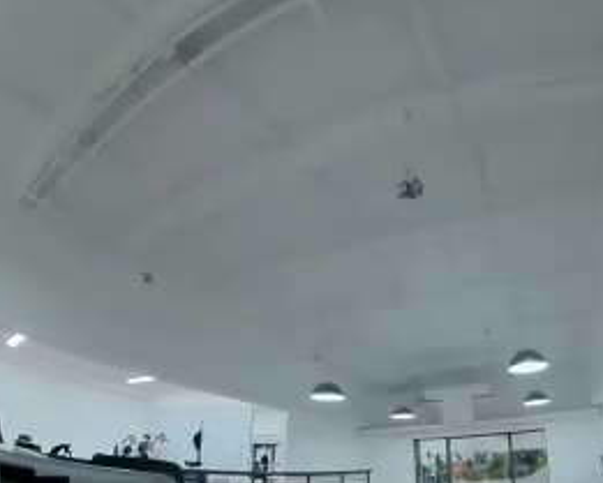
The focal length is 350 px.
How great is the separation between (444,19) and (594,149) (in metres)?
1.62

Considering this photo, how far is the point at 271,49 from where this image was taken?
2530mm

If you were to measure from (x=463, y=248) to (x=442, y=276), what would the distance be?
52.6 centimetres

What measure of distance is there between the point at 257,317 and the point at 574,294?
14.513 ft

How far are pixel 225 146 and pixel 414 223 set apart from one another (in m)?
1.86

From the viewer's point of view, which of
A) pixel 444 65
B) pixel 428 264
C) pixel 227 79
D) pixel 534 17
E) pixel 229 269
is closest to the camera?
pixel 534 17

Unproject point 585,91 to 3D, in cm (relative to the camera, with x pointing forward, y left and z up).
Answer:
(198.7, -188.9, 126.3)

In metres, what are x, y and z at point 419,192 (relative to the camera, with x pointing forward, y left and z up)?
(2.320, -0.760, 0.350)

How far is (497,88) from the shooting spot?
2.26m

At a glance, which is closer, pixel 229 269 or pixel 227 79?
pixel 227 79

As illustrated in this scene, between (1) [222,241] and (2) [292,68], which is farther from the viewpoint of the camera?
(1) [222,241]

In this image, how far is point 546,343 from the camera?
13.885 ft

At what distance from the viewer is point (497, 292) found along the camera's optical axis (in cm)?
390.0

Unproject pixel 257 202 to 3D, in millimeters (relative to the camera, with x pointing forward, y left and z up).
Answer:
(3642, 419, 373)

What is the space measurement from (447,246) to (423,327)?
5.511 feet

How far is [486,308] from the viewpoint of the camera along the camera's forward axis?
423.5 centimetres

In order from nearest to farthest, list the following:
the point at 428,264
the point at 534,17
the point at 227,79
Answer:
the point at 534,17
the point at 227,79
the point at 428,264

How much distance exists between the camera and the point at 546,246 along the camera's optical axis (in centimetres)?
316.5

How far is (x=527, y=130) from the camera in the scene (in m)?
2.39

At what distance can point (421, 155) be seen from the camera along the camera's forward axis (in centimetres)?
287.8

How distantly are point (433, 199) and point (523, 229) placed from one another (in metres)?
1.03

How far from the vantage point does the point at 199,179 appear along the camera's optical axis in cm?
355.9

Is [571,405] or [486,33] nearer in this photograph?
[486,33]
